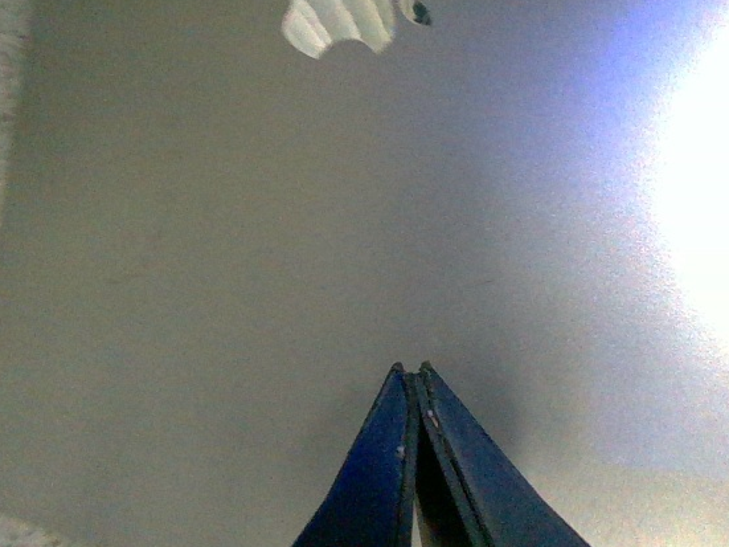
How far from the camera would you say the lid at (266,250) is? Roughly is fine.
13 centimeters
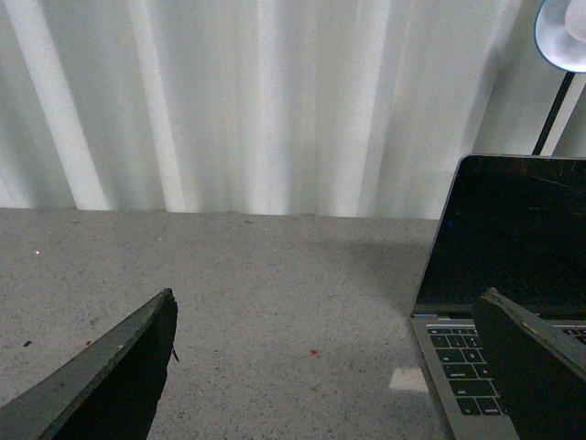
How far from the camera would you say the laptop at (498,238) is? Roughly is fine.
36 centimeters
